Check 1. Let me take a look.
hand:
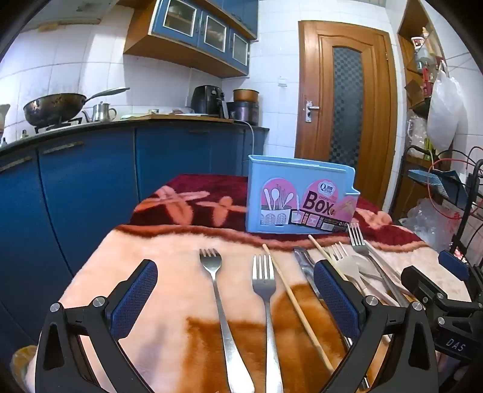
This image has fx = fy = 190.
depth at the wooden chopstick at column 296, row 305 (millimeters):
144
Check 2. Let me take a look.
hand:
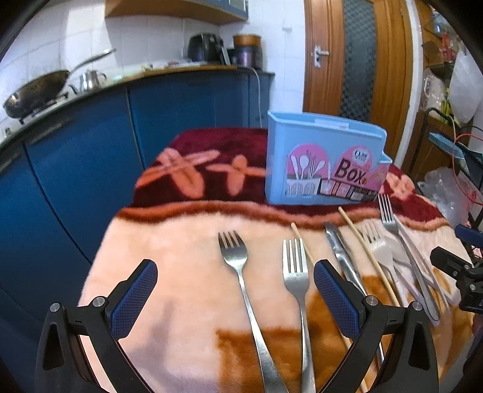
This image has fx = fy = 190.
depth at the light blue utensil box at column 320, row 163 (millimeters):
194
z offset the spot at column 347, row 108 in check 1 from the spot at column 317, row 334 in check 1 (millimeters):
998
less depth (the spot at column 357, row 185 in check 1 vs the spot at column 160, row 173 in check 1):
spot at column 160, row 173 in check 1
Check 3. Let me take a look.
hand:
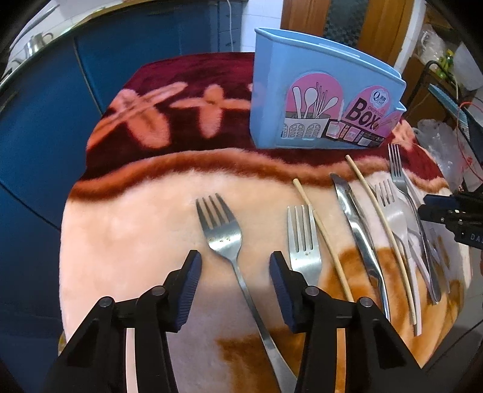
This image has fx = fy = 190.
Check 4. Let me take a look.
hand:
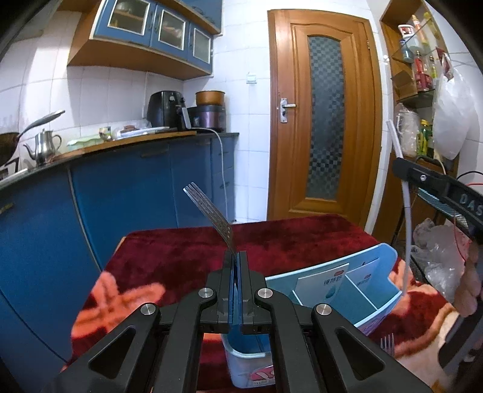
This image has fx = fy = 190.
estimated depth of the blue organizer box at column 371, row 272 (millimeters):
169
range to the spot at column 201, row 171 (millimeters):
1037
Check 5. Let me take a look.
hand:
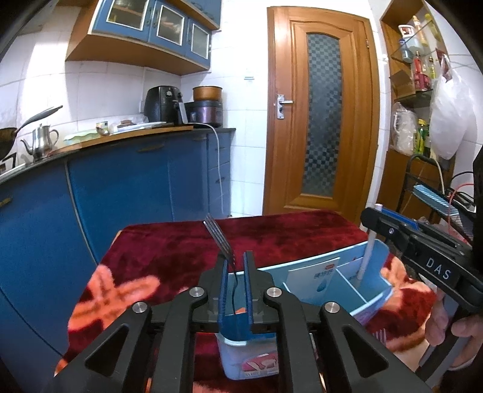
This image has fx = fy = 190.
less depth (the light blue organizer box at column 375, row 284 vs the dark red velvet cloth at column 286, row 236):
light blue organizer box
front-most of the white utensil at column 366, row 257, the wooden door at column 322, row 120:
white utensil
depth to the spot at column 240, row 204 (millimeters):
1637
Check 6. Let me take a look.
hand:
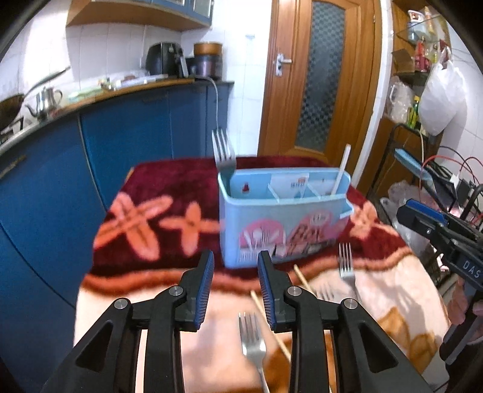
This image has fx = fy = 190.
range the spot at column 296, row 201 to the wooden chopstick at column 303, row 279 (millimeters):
107
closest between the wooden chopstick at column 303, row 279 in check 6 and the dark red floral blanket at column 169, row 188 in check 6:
wooden chopstick
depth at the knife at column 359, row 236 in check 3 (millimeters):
127
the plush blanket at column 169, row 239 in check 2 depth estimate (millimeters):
187
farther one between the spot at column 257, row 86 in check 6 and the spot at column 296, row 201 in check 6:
spot at column 257, row 86 in check 6
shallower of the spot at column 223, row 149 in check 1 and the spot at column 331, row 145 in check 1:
spot at column 223, row 149 in check 1
